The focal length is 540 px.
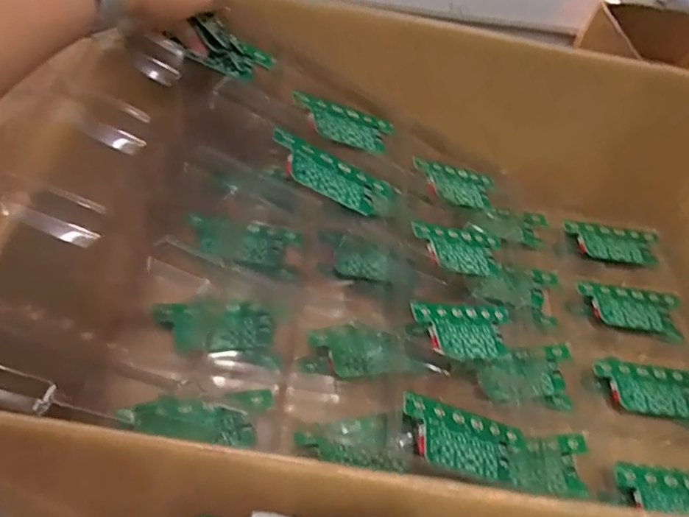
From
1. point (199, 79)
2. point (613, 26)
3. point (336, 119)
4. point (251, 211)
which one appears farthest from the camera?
point (613, 26)

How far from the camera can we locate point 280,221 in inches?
26.85

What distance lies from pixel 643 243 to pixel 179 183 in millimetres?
585

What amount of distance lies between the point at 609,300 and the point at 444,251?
0.230 metres

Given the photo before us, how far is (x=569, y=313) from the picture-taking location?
654 millimetres

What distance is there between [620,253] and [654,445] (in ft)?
0.811

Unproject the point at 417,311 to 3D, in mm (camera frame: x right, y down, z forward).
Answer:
(66, 49, 497)

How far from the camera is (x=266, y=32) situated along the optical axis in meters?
0.649

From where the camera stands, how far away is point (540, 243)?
696mm

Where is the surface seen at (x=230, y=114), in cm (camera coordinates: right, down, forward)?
(-11.3, -14.3, 54.0)

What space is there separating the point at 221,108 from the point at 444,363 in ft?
1.073

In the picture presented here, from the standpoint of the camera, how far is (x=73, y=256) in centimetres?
42.4

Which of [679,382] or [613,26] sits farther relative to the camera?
[613,26]

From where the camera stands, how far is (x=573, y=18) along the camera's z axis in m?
1.272

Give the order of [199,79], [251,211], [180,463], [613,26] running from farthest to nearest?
[613,26]
[251,211]
[199,79]
[180,463]

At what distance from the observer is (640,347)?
63.3cm

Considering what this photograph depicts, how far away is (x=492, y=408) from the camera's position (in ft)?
1.757

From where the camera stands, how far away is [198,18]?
49.0cm

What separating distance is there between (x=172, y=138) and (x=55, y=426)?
0.345 metres

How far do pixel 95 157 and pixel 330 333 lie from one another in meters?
0.280

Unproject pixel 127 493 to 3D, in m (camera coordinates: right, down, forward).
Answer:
(-0.129, 0.140, 0.325)

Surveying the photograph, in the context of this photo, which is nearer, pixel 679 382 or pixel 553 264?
pixel 679 382

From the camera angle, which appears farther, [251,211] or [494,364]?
[251,211]
